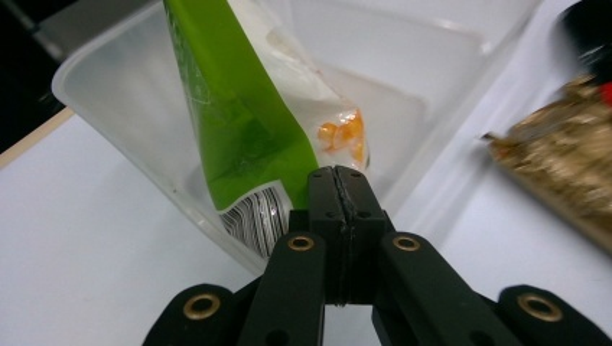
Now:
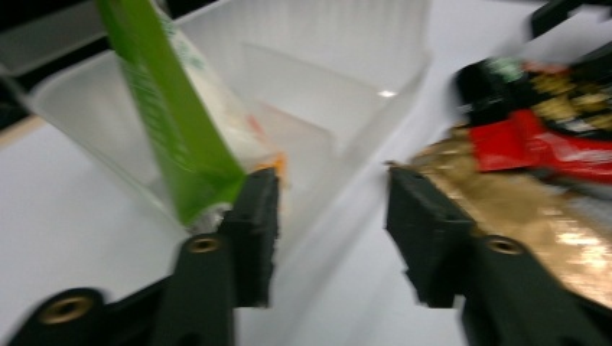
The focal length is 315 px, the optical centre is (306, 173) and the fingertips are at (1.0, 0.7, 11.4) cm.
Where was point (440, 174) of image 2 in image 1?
[561, 151]
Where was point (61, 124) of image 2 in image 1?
[87, 113]
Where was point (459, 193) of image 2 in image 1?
[596, 177]
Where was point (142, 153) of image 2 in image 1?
[184, 137]
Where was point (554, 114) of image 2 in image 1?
out of view
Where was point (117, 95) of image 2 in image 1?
[153, 70]
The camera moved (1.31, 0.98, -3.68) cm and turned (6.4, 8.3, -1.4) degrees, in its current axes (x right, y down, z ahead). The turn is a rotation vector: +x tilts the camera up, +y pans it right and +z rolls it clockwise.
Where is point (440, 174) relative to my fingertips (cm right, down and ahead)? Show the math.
Same point in image 1: (561, 151)
Lens distortion: small
Without the rotation = (561, 151) rotated by (-6.4, -8.3, 1.4) degrees = (493, 192)
Disparity in x = 493 - 440 = 53 px
Pixels from centre = 493 - 306 = 187 px
Depth = (focal length × move right - pixels from centre × move ahead) / disparity = (315 × 1.31 - 187 × (-3.68)) / 53 = (412.65 - (-688.16)) / 53 = 1100.81 / 53 = 20.8 cm
Right of the camera ≈ 9.0 cm
Down from the camera ≈ 0.1 cm
Offset = (right, down, depth) - fingertips = (9.0, 0.1, 20.8) - (1.0, 0.7, 11.4) = (8.0, -0.6, 9.4) cm
Would closing now pinch that exact spot? no
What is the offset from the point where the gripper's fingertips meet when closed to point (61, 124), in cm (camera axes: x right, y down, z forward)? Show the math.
Same point in image 1: (87, 113)
Lens distortion: small
Without the rotation = (87, 113) rotated by (-6.4, -8.3, 1.4) degrees = (17, 137)
Disparity in x = 17 - 61 = -44 px
Pixels from centre = 17 - 306 = -289 px
Depth = (focal length × move right - pixels from centre × move ahead) / disparity = (315 × 1.31 - (-289) × (-3.68)) / (-44) = (412.65 - 1063.52) / (-44) = -650.87 / (-44) = 14.8 cm
Right of the camera ≈ -11.7 cm
Down from the camera ≈ -2.3 cm
Offset = (right, down, depth) - fingertips = (-11.7, -2.3, 14.8) - (1.0, 0.7, 11.4) = (-12.7, -3.0, 3.4) cm
Would closing now pinch that exact spot? no
